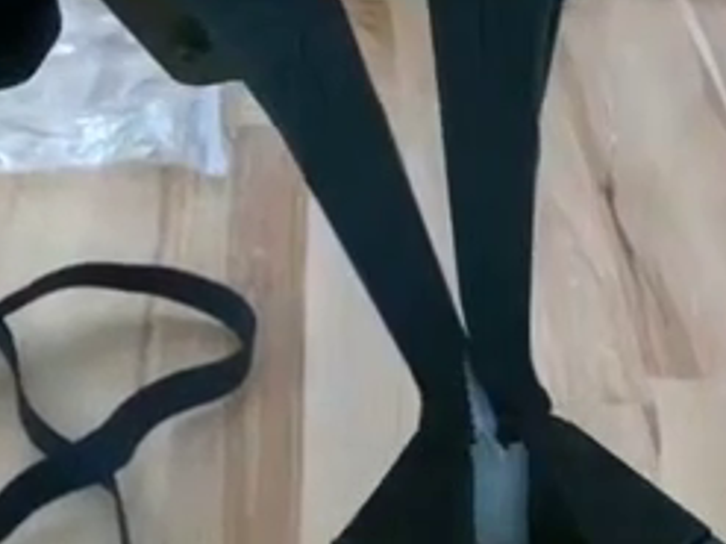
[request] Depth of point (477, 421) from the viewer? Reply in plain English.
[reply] Maybe 0.108 m.
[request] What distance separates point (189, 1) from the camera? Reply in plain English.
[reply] I'd estimate 0.114 m.
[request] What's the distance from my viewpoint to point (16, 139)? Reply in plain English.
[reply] 0.427 m, roughly.
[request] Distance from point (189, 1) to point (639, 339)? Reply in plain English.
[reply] Best guess: 0.301 m.
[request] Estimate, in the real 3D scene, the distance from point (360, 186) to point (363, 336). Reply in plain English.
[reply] Around 0.256 m.
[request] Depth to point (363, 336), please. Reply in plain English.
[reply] Depth: 0.366 m.
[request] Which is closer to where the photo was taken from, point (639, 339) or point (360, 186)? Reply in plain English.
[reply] Point (360, 186).
